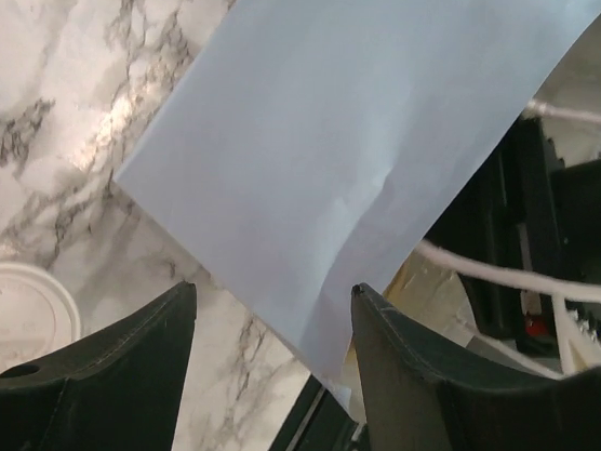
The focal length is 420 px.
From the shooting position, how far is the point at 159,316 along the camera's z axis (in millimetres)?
107

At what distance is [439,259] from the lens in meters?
0.181

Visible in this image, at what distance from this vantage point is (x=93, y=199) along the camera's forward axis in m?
0.378

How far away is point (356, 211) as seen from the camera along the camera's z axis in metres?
0.176

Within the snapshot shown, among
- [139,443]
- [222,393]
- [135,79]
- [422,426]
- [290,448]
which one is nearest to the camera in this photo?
[422,426]

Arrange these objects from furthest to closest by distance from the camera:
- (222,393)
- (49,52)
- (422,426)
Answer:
(222,393) → (49,52) → (422,426)

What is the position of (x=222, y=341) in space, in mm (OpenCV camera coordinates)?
(-82, 120, 435)

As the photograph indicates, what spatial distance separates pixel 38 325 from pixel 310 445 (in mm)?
350

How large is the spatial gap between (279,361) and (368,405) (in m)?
0.368

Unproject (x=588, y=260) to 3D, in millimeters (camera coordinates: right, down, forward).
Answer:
(113, 14, 167)

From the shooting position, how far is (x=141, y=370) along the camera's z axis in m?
0.092

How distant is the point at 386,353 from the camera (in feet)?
0.313

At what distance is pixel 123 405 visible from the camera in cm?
8.3

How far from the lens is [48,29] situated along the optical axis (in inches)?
14.37

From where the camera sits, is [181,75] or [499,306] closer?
[499,306]

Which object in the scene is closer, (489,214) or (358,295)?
(358,295)

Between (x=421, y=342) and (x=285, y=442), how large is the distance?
1.450ft

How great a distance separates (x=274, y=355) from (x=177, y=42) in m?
0.343

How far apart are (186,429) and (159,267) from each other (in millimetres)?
165

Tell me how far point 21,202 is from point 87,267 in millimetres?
76

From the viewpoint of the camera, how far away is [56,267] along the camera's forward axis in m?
0.360

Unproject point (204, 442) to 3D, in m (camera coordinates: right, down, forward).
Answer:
(-0.098, 0.222, 0.421)

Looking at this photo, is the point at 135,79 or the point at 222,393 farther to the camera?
the point at 222,393
